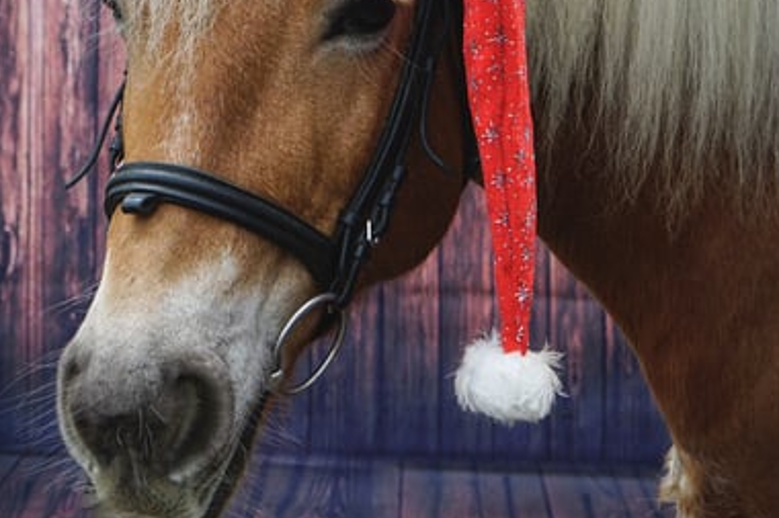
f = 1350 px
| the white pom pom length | 7.2cm |
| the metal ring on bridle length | 7.5cm |
